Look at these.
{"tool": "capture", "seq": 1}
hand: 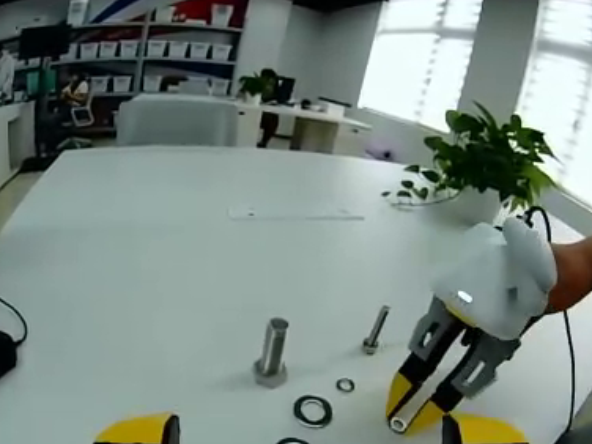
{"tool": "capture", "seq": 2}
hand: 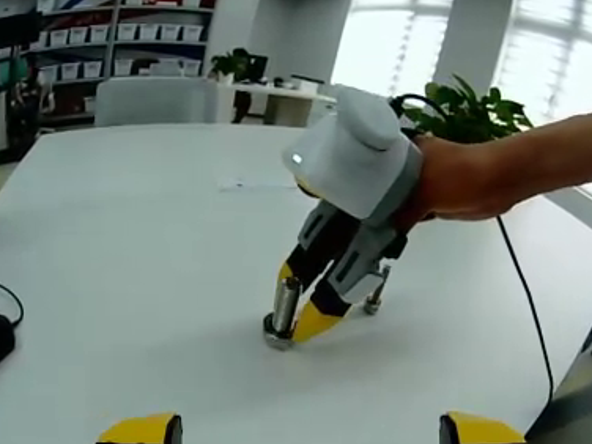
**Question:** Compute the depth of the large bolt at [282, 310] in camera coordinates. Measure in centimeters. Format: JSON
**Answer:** {"answer_cm": 28.4}

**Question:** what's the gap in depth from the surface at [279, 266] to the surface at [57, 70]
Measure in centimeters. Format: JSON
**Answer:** {"answer_cm": 283.9}

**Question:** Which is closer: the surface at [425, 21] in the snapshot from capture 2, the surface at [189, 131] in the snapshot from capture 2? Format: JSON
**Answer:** {"answer": "surface at [189, 131] in the snapshot from capture 2"}

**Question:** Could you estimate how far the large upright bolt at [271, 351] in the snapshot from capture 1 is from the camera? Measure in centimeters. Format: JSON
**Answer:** {"answer_cm": 27.5}

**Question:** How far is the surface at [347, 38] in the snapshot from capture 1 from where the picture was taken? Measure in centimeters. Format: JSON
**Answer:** {"answer_cm": 443.3}

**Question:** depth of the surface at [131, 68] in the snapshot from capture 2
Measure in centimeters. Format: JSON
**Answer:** {"answer_cm": 380.9}

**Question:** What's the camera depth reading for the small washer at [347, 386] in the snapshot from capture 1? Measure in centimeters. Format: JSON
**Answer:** {"answer_cm": 29.9}

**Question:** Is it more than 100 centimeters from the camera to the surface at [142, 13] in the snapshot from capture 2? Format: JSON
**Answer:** {"answer": true}

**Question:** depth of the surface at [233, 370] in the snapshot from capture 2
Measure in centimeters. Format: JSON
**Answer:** {"answer_cm": 26.0}

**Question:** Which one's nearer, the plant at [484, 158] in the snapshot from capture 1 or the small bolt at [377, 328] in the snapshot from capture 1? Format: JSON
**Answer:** {"answer": "small bolt"}

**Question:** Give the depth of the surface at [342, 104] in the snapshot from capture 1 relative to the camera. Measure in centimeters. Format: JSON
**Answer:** {"answer_cm": 371.5}

